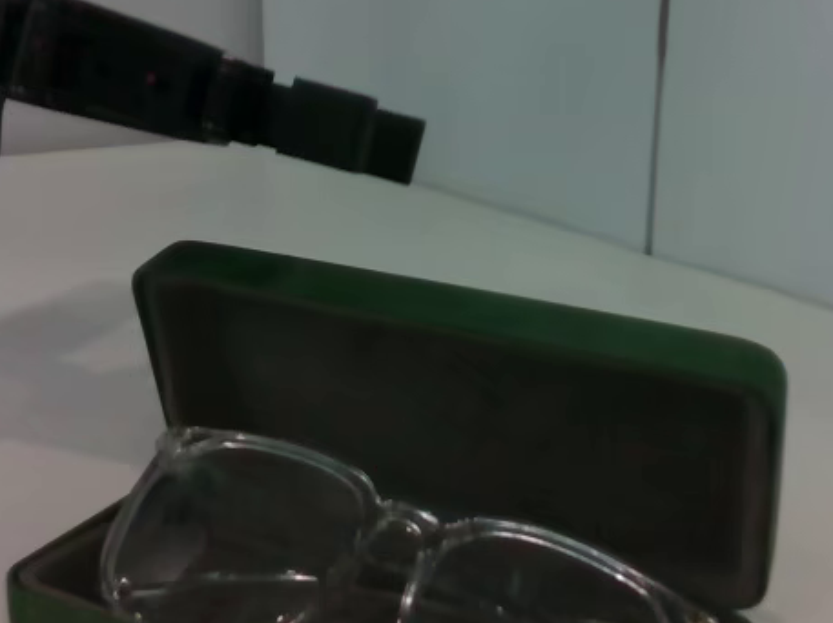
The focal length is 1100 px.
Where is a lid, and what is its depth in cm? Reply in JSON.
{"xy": [250, 321], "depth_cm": 26.9}
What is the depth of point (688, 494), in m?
0.256
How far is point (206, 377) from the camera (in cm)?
28.2
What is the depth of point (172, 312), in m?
0.275
